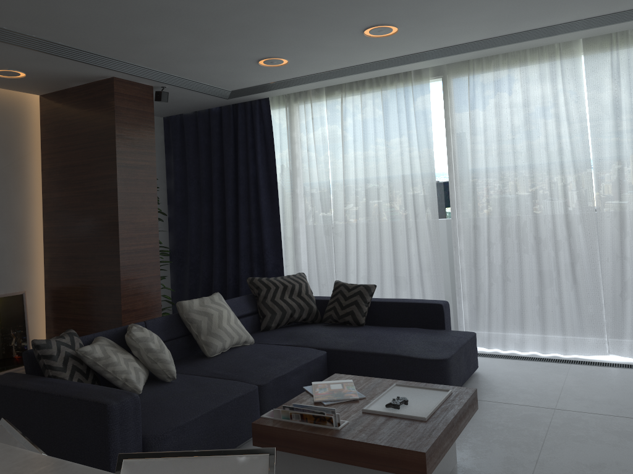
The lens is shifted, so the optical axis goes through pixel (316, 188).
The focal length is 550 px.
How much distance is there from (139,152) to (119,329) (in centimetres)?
195

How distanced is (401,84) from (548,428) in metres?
3.25

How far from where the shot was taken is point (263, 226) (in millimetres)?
5880

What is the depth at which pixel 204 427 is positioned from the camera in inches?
106

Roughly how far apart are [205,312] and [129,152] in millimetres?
1766

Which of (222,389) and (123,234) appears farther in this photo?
(123,234)

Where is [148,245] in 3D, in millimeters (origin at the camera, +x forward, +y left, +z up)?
(4945, 1520, -517)

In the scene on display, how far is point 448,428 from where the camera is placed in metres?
2.29

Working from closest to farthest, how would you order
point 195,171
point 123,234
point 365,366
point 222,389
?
point 222,389 < point 365,366 < point 123,234 < point 195,171

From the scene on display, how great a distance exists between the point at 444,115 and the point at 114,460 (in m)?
3.92

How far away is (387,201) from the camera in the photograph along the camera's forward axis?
17.5ft

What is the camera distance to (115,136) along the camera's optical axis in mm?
4711

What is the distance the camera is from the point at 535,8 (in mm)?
3654

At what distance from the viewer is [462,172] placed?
487 centimetres

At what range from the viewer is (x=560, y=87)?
451 cm

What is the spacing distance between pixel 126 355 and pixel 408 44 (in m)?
2.99

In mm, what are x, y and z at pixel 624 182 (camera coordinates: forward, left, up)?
(4242, -2394, 42)

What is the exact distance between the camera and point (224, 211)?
6234mm

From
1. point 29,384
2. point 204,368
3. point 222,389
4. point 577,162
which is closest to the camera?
point 29,384

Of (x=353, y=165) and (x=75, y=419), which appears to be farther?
(x=353, y=165)

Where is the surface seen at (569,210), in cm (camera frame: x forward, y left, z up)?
(441, -204, -18)

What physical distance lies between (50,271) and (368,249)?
9.85ft

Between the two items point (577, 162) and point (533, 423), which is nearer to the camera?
point (533, 423)
